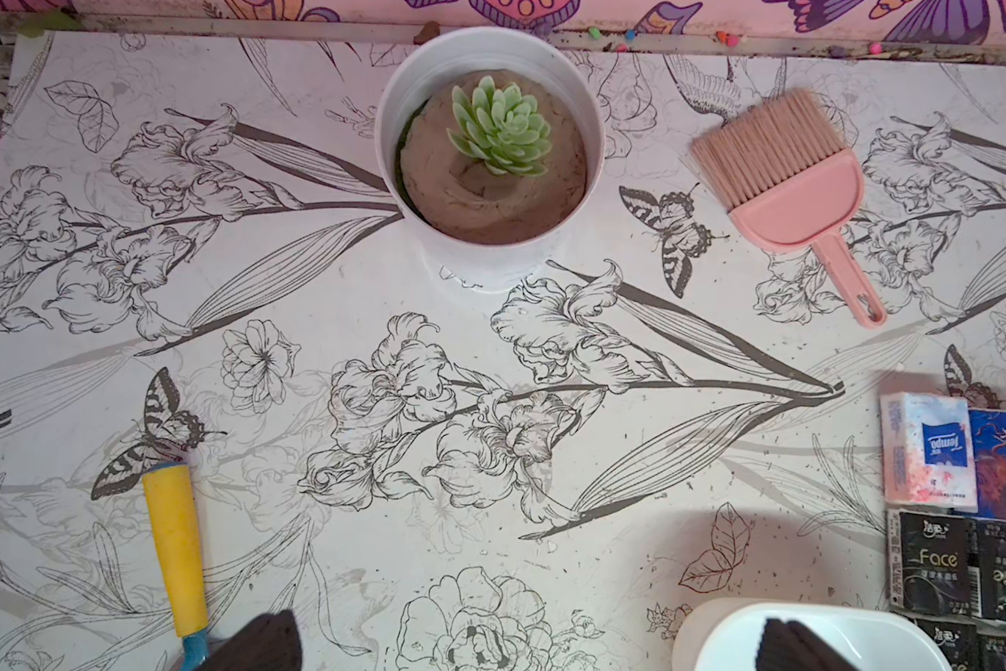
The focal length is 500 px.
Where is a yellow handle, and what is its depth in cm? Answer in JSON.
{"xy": [165, 479], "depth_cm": 32.0}
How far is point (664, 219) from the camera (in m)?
0.401
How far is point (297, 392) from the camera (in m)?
0.357
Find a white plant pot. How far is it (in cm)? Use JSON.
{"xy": [463, 51], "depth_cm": 29.7}
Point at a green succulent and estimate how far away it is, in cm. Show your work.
Position in the image: (503, 137)
Endpoints: (457, 121), (549, 131)
Apparent size = √((549 − 457)² + (131 − 121)²) = 93 px
Physical size ≈ 5.2 cm
Depth = focal length × physical size ÷ apparent size = 500 × 5.2 ÷ 93 = 28.0 cm
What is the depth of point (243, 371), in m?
0.357
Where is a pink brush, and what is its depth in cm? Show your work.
Position in the image: (777, 161)
Endpoints: (746, 113), (880, 326)
Apparent size = √((880 − 746)² + (326 − 113)²) = 252 px
Physical size ≈ 19.6 cm
Depth = focal length × physical size ÷ apparent size = 500 × 19.6 ÷ 252 = 38.9 cm
